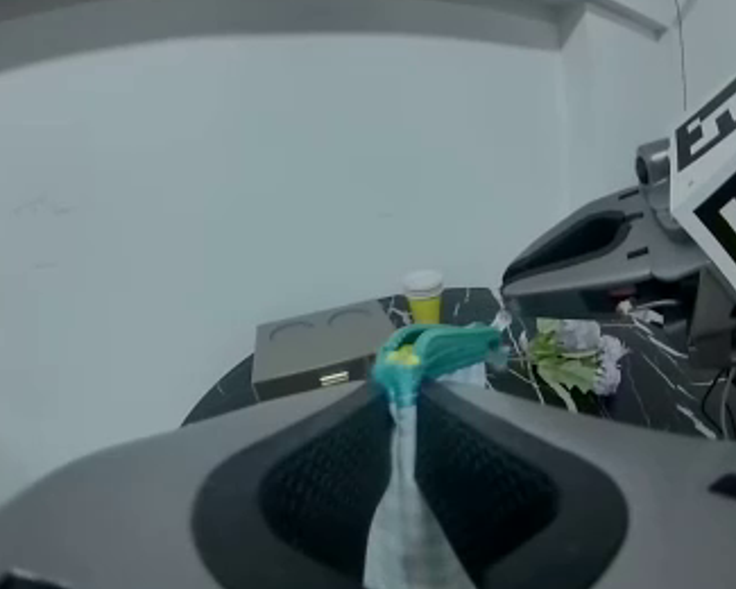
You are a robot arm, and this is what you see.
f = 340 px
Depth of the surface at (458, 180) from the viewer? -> around 798 mm
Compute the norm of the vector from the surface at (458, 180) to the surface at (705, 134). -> around 732 mm
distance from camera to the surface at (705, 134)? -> around 102 mm
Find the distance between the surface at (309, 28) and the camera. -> around 540 mm
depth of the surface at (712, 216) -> around 98 mm
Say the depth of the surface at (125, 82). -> around 458 mm
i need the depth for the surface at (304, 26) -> around 535 mm
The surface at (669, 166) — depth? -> around 135 mm
